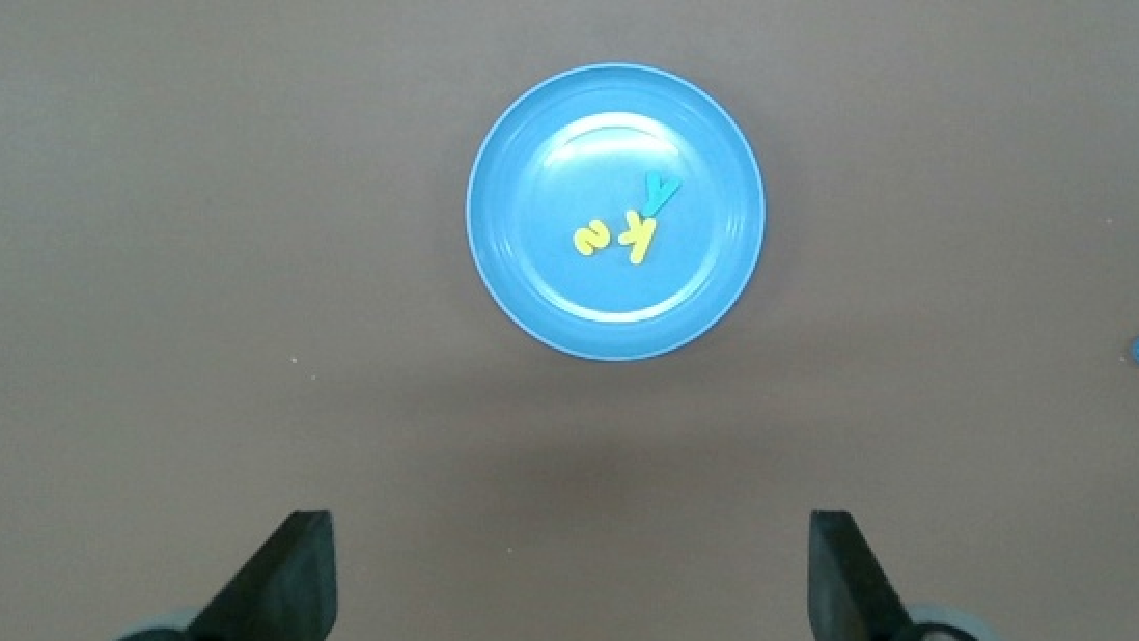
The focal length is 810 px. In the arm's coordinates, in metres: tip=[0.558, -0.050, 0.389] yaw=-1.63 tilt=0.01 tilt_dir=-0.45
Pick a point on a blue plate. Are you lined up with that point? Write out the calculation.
Blue plate: at (615, 196)
Going straight down, the gripper lands at: (608, 270)
Gap right in the picture ≈ 0.006 m
Gap up in the picture ≈ 0.050 m
Picture right, in the arm's axes = (cos(yaw), sin(yaw)) = (cos(-1.63), sin(-1.63)) = (-0.059, -0.998)
Picture up, in the arm's axes = (-sin(yaw), cos(yaw)) = (0.998, -0.059)
Move = gap right * picture right + gap up * picture up = 0.006 * (-0.059, -0.998) + 0.050 * (0.998, -0.059) = (0.050, -0.009) m
Target = tip + move = (0.558, -0.050) + (0.050, -0.009) = (0.608, -0.059) m
Distance to move = sqrt(0.050^2 + (-0.009)^2) = 0.051 m
Lined up (within 0.02 m)? 0.051 >= 0.02, so no
